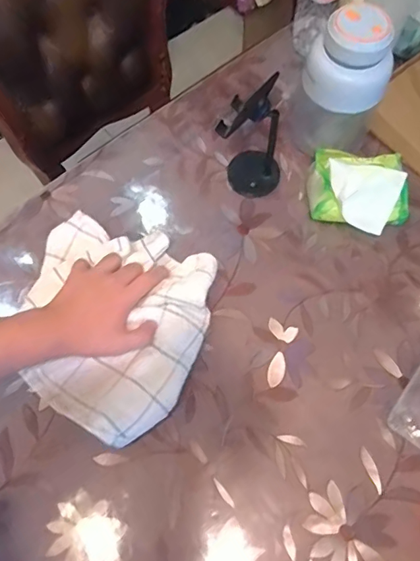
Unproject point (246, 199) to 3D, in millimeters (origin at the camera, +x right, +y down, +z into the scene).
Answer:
(54, -119, 691)

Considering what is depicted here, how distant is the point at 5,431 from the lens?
0.570 meters

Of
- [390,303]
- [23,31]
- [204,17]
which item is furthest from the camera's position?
[204,17]

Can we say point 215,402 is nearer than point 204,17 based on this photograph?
Yes

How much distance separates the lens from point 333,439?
0.558 meters

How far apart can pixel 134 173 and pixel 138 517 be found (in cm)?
46.8

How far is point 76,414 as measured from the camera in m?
0.550

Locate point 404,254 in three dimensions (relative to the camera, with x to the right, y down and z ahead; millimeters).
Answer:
(275, -37, 656)

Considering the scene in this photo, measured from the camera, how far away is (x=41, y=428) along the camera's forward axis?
1.879 ft

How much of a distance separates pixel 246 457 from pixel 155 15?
883 mm

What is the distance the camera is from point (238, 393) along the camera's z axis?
22.84 inches

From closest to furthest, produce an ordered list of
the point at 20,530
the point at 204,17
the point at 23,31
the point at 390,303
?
the point at 20,530, the point at 390,303, the point at 23,31, the point at 204,17

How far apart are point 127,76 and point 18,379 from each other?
720mm

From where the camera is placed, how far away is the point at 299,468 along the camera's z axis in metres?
0.545

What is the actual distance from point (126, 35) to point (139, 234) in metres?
0.521

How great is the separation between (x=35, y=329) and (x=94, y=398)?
4.48 inches

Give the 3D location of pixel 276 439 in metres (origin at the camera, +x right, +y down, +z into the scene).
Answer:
(0.080, 0.189, 0.558)

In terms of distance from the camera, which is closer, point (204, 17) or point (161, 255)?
point (161, 255)

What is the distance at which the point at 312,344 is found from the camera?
605 millimetres

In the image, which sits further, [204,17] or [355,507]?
[204,17]

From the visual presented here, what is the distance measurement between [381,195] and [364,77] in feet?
0.500

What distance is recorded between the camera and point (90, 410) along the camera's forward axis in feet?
1.802

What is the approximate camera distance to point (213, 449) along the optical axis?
55.7 cm
